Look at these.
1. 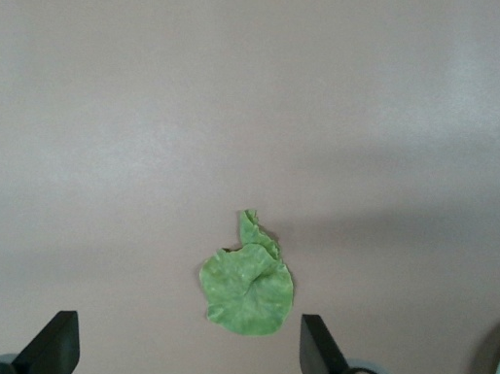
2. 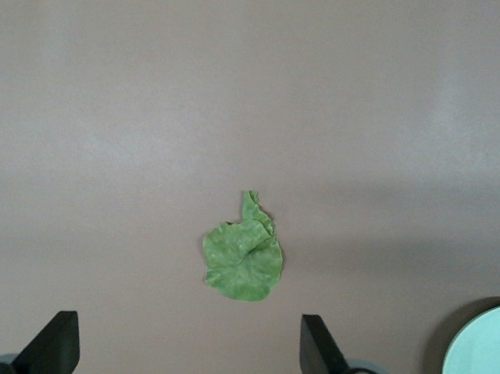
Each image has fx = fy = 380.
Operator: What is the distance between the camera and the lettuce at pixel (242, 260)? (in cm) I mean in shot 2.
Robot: Around 49.2 cm.
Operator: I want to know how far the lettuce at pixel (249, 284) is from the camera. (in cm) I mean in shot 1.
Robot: Close to 42.1 cm.
